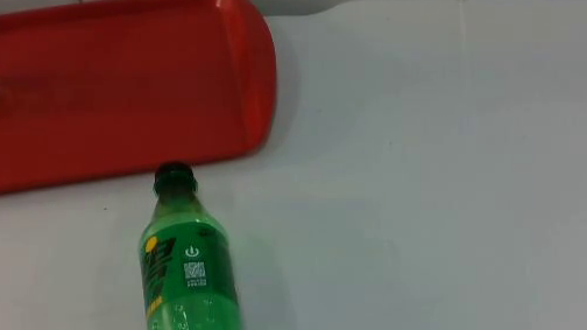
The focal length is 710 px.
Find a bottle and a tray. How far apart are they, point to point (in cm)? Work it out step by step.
Bottle: pixel (193, 320), depth: about 41.2 cm
Tray: pixel (118, 86), depth: about 64.9 cm
Gap across the image: about 22.2 cm
Depth gap = 64.9 - 41.2 = 23.7 cm
Distance = sqrt(gap across the image^2 + depth gap^2) = sqrt(22.2^2 + 23.7^2) = 32.5 cm
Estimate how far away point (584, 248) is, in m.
0.506
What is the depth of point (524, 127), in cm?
59.1
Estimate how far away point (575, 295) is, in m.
0.481
